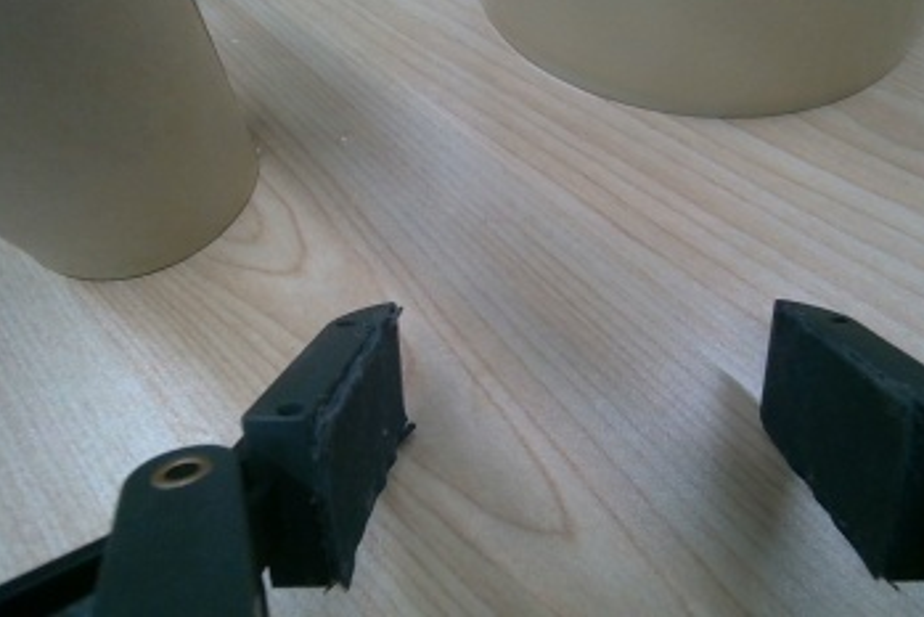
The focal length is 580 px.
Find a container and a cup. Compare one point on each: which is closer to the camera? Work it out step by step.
Container: at (713, 43), depth ≈ 12.8 cm
Cup: at (93, 128), depth ≈ 9.4 cm
Depths: 9.4 < 12.8
Closer to the camera: cup
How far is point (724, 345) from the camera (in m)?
0.113
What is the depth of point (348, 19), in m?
0.166
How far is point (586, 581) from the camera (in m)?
0.092
